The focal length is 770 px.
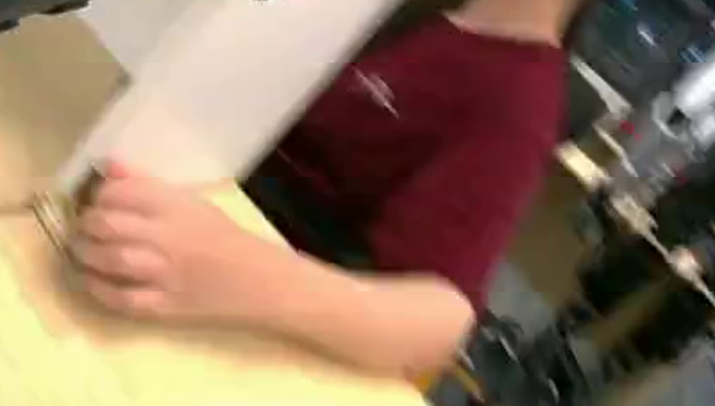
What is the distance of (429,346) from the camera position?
23.20 inches

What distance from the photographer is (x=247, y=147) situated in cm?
59.5

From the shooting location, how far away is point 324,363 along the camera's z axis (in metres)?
0.560

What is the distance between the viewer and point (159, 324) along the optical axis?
0.469 meters
